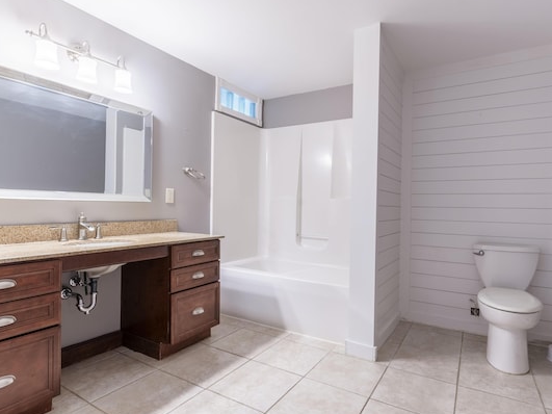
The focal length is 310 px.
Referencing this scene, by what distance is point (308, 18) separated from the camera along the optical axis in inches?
81.0

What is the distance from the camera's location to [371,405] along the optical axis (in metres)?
1.59

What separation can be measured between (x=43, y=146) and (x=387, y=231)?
233 cm

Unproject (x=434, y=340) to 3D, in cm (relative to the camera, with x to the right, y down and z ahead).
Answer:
(122, 103, 236)

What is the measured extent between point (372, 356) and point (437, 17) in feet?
7.40

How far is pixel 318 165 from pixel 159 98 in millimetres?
1637

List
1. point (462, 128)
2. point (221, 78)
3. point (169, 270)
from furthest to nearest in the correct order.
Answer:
1. point (221, 78)
2. point (462, 128)
3. point (169, 270)

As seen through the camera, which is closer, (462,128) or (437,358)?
(437,358)

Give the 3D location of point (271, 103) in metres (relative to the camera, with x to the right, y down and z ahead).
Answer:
(-0.04, -1.20, 3.68)

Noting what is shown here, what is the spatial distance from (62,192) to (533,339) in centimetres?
346

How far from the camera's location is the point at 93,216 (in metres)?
2.16

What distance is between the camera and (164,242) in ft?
6.59

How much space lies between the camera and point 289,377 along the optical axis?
1876 mm

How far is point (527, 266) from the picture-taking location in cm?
214

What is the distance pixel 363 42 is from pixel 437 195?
4.63 feet

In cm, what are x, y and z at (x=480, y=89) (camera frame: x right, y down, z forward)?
(168, -96, 249)

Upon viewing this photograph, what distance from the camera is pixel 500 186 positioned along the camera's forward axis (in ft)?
7.91

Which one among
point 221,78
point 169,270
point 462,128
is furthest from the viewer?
point 221,78

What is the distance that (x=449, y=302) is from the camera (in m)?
2.61

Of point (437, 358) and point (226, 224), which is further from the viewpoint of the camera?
point (226, 224)

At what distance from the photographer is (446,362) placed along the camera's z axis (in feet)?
6.62

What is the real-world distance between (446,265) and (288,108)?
90.1 inches

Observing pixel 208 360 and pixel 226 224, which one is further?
pixel 226 224
